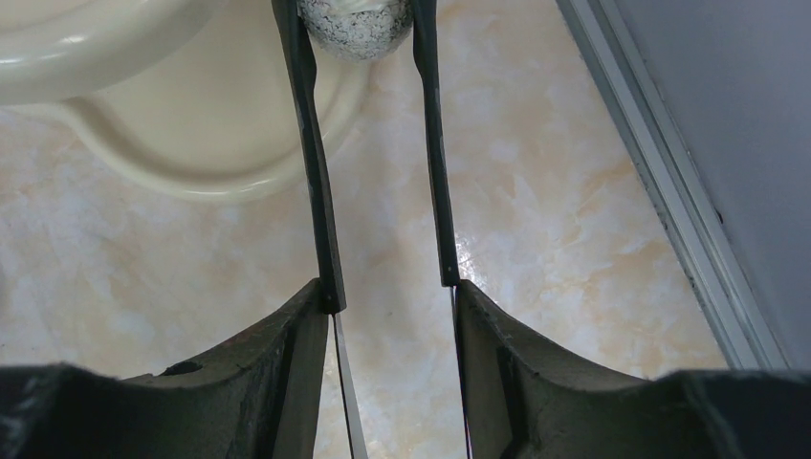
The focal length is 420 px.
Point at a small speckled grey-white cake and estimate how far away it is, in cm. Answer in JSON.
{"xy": [361, 35], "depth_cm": 13.4}
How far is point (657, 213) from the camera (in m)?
0.243
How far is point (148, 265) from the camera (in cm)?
22.7
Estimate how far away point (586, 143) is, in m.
0.240
